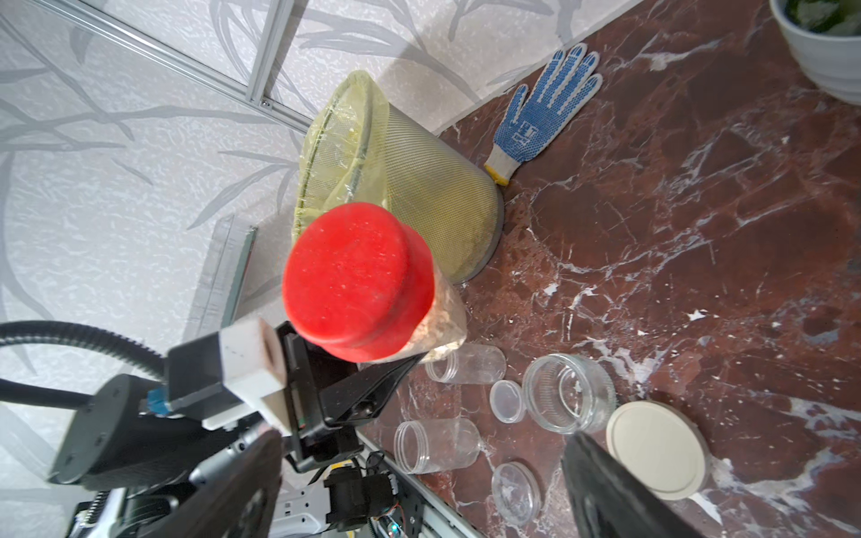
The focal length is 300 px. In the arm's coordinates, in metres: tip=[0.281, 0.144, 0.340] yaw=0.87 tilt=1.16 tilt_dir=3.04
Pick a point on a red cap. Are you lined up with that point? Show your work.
Red cap: at (357, 290)
Going straight down, the gripper lands at: (707, 420)
Error right in the picture: about -0.030 m
Error up in the picture: about 0.054 m
Picture right, in the arm's axes = (cos(yaw), sin(yaw)) = (cos(0.87), sin(0.87)) = (0.645, 0.764)
Picture up, in the arm's axes = (-sin(yaw), cos(yaw)) = (-0.764, 0.645)
Move = error right * picture right + error up * picture up = -0.030 * (0.645, 0.764) + 0.054 * (-0.764, 0.645) = (-0.061, 0.012) m
Goal = tip + move = (0.281, 0.144) + (-0.061, 0.012) = (0.220, 0.156) m
Distance to move = sqrt((-0.061)^2 + 0.012^2) = 0.062 m
Lined up (within 0.02 m)? 0.062 >= 0.02, so no
